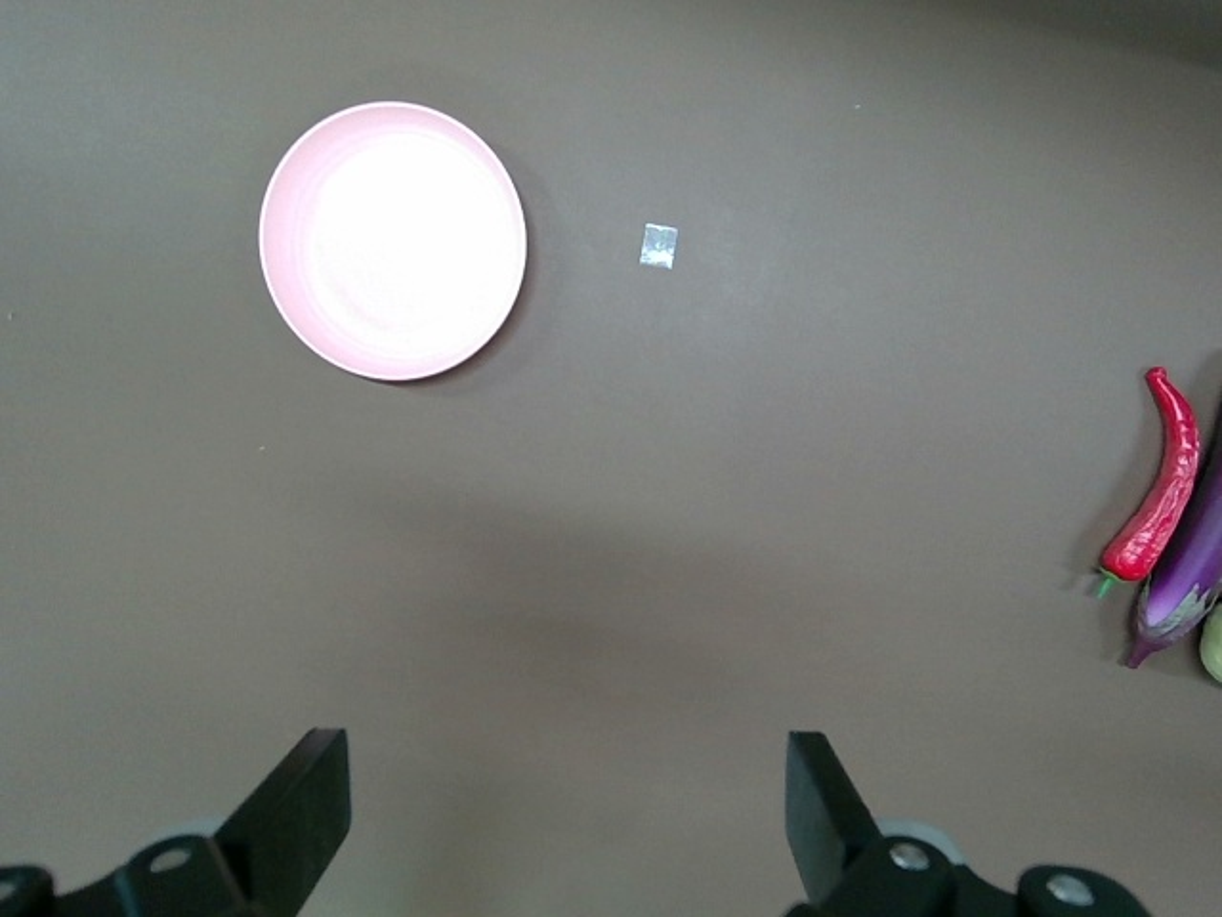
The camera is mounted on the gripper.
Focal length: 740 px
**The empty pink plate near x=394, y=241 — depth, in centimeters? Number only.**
55.6

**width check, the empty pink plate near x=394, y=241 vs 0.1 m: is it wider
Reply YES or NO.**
YES.

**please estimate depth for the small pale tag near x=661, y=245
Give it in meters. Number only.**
0.553

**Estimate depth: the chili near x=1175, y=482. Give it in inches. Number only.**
21.1

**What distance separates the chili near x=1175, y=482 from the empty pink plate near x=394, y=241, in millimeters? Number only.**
604

